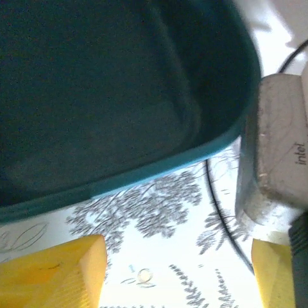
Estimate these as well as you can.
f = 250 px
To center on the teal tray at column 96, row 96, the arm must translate left.
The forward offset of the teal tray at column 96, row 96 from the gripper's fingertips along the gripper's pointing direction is 3.8 in.
